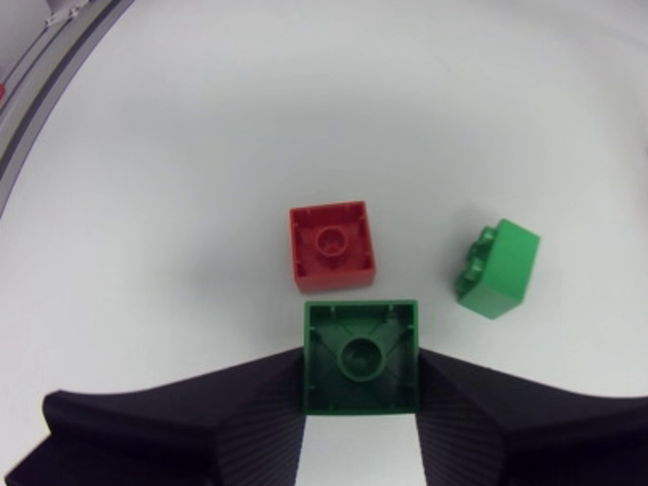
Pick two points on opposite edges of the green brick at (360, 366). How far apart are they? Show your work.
Actual size ≈ 3.2 cm
Edges: (360, 301), (360, 414)
Size in the image = 414 − 301 = 113 px
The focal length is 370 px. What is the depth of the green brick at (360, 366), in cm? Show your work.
Distance from the camera = focal length × actual size ÷ size in the image = 370 × 3.2 ÷ 113 = 10.5 cm
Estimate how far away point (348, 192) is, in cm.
17.8
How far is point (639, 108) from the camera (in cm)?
22.9
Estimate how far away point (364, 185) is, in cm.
18.0
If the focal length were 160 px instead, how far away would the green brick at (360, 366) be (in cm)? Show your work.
Distance from the camera = focal length × actual size ÷ size in the image = 160 × 3.2 ÷ 113 = 4.5 cm
